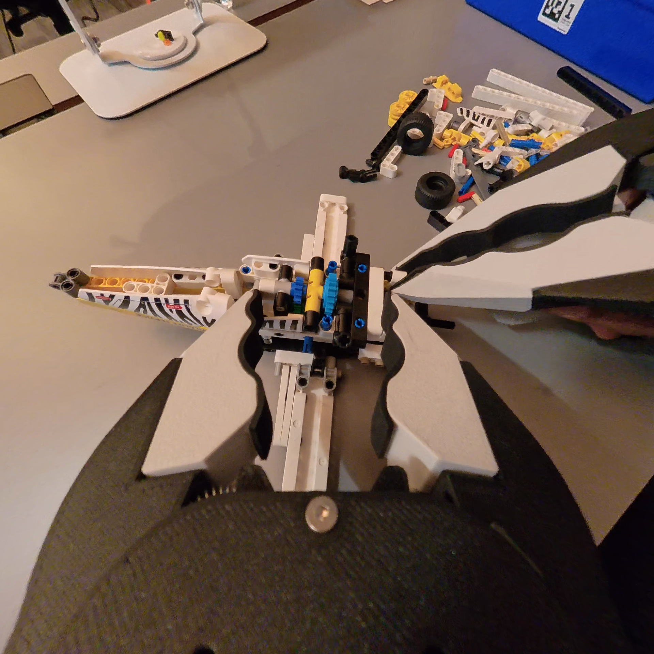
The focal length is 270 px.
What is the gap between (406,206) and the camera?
9.15 inches

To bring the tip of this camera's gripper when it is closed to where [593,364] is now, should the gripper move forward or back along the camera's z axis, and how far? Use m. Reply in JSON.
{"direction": "forward", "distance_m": 0.021}

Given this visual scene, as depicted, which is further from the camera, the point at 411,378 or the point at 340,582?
the point at 411,378

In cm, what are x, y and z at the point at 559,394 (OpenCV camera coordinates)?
(14.3, 4.1, 16.8)

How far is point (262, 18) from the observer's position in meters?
0.371

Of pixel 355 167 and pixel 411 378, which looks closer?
pixel 411 378

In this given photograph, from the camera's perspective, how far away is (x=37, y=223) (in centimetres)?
24.6

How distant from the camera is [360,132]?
27.1 centimetres

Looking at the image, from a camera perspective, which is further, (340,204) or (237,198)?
(237,198)

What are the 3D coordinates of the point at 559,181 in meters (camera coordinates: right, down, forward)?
(0.102, -0.064, 0.120)

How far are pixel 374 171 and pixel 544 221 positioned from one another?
6.00 inches

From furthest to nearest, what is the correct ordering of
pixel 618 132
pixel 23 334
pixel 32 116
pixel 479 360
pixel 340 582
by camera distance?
1. pixel 32 116
2. pixel 23 334
3. pixel 479 360
4. pixel 618 132
5. pixel 340 582

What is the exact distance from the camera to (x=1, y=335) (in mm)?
204

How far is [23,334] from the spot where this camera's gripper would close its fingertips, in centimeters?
23.1

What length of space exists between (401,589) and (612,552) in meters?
0.181

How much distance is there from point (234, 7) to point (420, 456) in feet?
1.964

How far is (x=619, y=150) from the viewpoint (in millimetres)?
112

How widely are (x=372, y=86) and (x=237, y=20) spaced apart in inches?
9.04

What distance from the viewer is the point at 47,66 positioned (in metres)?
0.352

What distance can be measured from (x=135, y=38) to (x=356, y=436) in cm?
54.6

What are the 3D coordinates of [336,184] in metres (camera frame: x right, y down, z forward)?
(0.008, -0.128, 0.247)

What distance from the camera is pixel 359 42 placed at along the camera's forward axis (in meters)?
0.334

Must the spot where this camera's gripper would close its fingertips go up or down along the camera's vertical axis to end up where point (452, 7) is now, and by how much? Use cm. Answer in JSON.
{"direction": "up", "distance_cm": 39.8}

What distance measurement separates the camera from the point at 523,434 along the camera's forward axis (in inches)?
2.71

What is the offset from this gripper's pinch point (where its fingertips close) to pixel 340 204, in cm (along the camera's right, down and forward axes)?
(1.1, -8.6, 7.2)

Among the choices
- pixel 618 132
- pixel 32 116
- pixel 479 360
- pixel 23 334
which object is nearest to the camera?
pixel 618 132

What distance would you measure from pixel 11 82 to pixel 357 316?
543 millimetres
